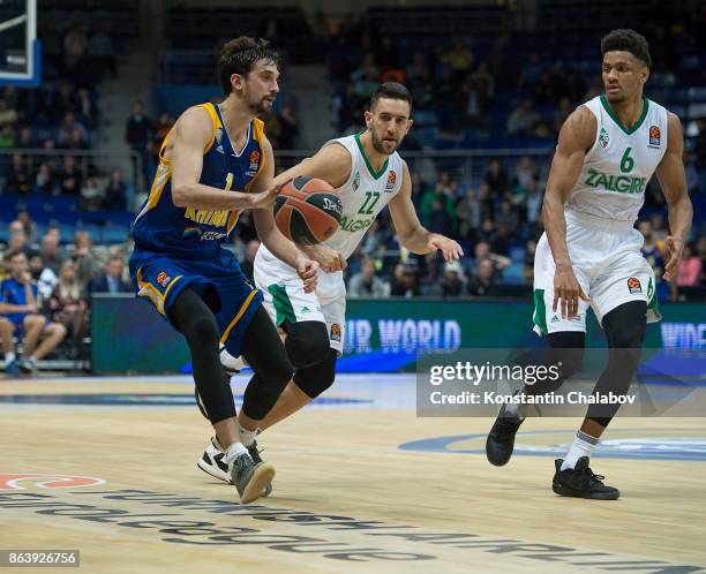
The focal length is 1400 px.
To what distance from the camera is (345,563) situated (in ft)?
15.6

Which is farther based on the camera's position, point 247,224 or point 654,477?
point 247,224

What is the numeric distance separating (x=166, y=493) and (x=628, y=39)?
325 cm

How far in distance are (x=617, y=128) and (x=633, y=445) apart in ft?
10.4

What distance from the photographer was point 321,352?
296 inches

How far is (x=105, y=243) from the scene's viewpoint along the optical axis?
75.2 feet

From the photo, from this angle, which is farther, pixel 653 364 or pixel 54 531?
pixel 653 364

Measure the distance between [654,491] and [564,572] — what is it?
2.62 m

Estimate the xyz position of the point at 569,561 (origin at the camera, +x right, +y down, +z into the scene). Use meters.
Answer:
(0.75, 0.96, 4.86)

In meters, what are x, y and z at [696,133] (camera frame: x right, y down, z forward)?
(6.07, -2.72, 24.69)

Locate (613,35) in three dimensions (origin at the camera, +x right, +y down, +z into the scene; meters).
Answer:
(1.34, -1.30, 7.18)

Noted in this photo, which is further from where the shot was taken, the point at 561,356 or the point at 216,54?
the point at 216,54

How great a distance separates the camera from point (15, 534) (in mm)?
5273

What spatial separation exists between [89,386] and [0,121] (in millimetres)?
11615

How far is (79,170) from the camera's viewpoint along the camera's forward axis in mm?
25422

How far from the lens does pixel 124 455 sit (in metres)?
8.66

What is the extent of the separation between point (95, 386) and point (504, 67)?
46.4 feet

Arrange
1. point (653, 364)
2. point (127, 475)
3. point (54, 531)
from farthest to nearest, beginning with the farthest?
point (653, 364), point (127, 475), point (54, 531)

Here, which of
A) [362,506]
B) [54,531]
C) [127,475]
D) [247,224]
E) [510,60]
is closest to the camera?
[54,531]

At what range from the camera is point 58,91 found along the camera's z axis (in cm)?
2744

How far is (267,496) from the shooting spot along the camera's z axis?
6.71m

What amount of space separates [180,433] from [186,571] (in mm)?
5913

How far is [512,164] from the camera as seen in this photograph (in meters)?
24.3
